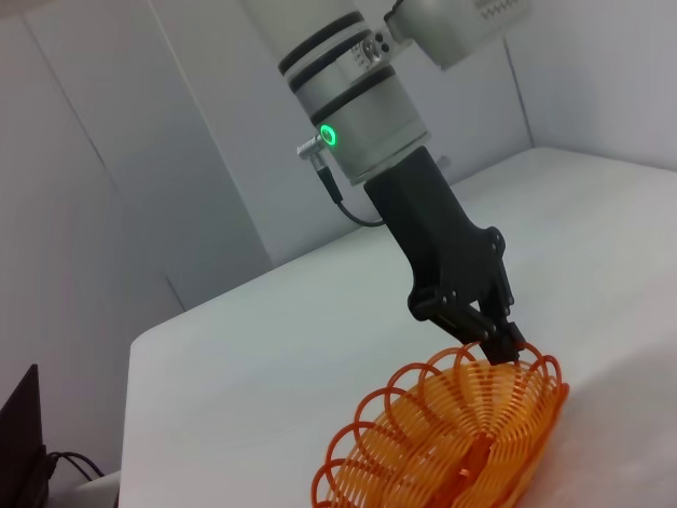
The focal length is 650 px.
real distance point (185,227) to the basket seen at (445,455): 87.2 cm
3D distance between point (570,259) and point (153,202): 79.7 cm
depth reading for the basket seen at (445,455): 40.4 cm
